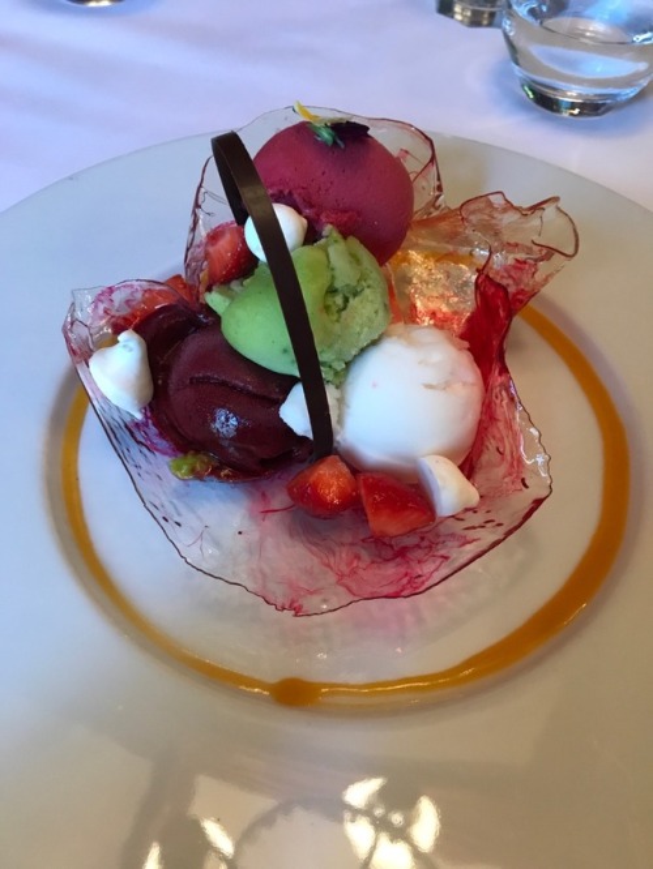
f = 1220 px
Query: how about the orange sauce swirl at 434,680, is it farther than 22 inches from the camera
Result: No
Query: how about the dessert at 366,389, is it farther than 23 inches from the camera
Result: No
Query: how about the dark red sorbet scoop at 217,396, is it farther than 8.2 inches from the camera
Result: Yes
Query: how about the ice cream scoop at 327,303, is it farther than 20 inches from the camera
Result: No
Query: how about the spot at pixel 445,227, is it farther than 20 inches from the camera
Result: No
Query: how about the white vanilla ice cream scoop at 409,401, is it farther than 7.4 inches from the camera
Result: Yes
